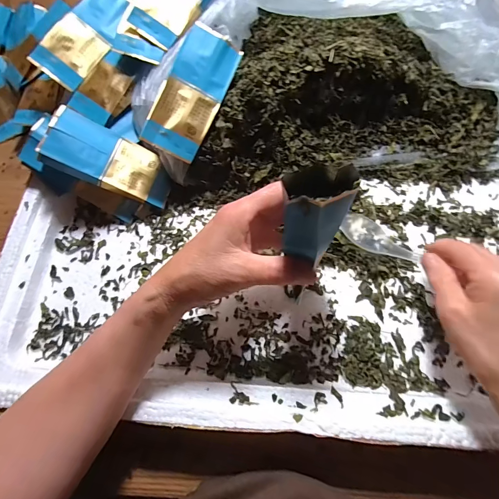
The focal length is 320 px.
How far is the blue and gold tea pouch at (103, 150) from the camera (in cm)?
34.7
